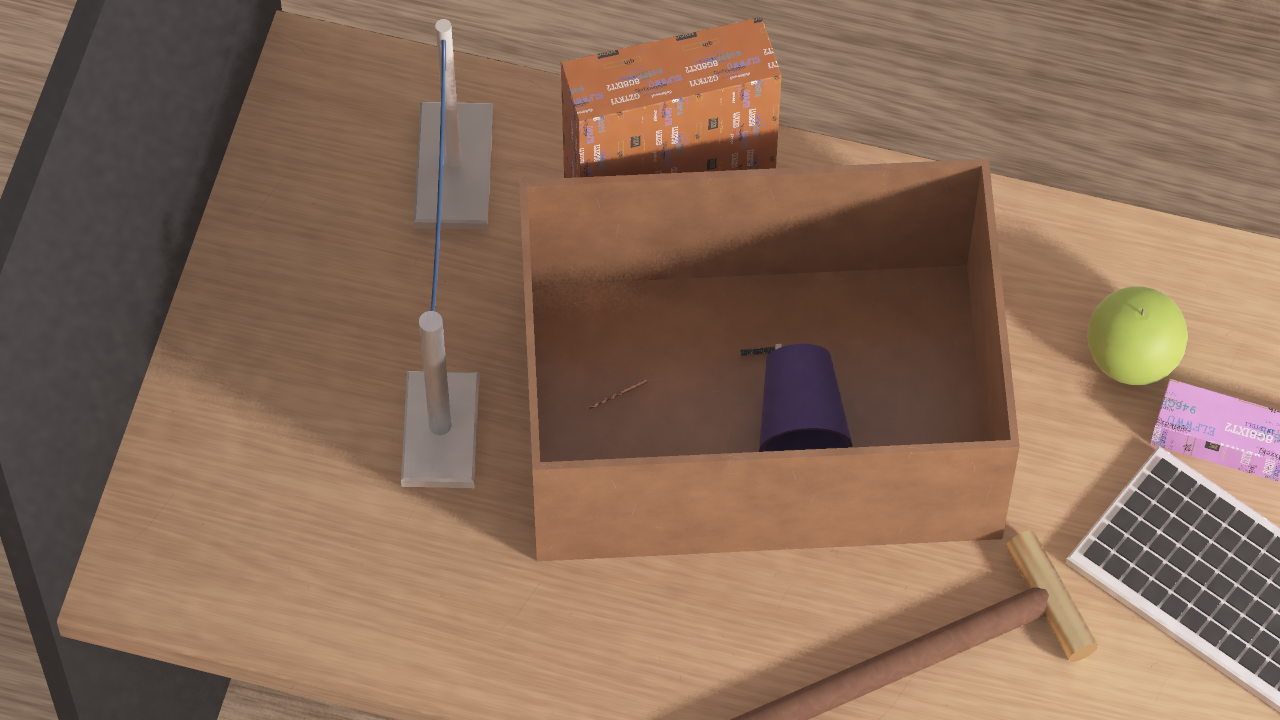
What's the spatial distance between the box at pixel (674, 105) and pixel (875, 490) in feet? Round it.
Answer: Roughly 1ft.
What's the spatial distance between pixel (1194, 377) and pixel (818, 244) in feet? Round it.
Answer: Roughly 1ft.
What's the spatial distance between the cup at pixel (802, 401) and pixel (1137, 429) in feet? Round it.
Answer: Roughly 1ft.
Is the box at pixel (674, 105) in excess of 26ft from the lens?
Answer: no
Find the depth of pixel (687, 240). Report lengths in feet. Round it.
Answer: 11ft from the camera.
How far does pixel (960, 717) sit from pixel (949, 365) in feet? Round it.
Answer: Best guess: 1ft.
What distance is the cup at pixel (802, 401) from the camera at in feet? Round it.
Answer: The cup at pixel (802, 401) sits about 11ft away.
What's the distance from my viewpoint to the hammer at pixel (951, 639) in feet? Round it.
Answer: The camera is 11ft from the hammer at pixel (951, 639).
